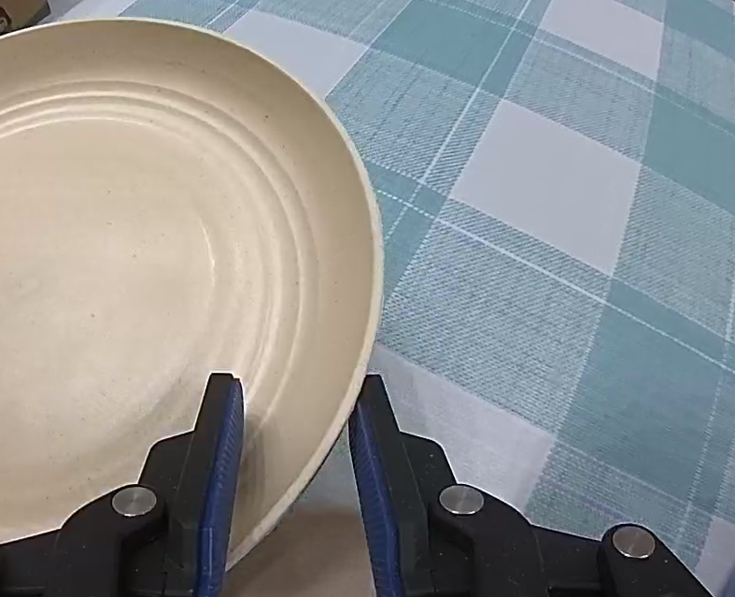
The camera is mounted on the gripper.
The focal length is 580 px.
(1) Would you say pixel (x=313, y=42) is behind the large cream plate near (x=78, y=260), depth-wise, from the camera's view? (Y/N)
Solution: Y.
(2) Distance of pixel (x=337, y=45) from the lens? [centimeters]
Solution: Around 27.8cm.
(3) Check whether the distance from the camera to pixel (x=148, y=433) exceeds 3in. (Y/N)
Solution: Y.
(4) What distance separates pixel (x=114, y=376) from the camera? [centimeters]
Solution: Around 14.3cm.
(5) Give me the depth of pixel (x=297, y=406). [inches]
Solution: Around 5.0in.
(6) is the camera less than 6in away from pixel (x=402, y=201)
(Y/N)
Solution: N.
